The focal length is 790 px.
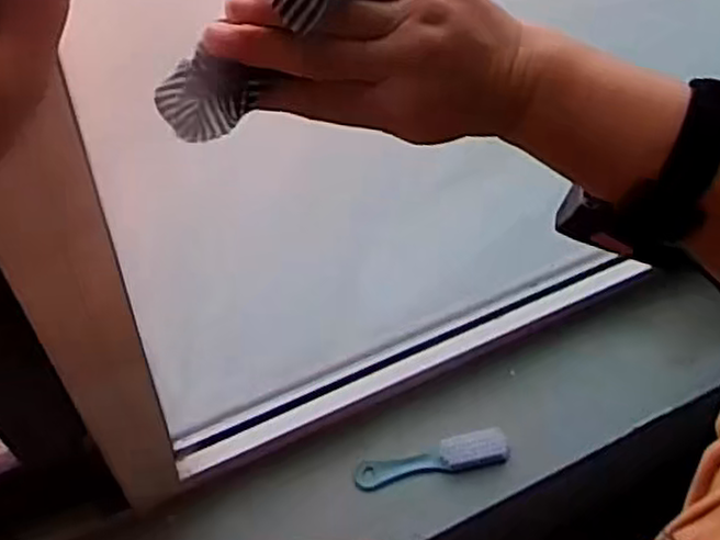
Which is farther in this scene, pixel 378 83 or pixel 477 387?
pixel 477 387

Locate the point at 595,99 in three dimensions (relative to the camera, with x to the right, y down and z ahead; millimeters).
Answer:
(111, -81, 377)

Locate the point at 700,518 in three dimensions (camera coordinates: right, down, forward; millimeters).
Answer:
(126, 92, 297)

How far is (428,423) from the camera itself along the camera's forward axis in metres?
0.87

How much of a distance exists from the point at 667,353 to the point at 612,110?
20.20 inches

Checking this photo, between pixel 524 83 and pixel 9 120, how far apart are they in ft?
0.77

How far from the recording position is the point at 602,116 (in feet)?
1.25

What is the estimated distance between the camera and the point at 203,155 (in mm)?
714

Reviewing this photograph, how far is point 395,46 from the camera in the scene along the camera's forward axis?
356mm

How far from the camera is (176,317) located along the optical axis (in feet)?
2.35

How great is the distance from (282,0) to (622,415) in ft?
2.23

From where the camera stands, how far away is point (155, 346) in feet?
2.34

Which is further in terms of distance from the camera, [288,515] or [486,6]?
[288,515]

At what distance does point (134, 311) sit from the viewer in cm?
70.9

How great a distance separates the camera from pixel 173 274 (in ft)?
2.34

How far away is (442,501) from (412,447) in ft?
0.24

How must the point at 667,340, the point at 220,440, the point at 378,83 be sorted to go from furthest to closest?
the point at 667,340
the point at 220,440
the point at 378,83

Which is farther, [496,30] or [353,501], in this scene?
[353,501]

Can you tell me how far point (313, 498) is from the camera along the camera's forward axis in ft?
2.57

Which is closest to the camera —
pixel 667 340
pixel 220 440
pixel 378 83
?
pixel 378 83

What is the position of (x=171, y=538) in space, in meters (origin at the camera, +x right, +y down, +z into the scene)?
(-0.177, 0.252, 0.733)

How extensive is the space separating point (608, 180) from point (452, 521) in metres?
0.50

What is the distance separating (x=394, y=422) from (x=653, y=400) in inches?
10.83
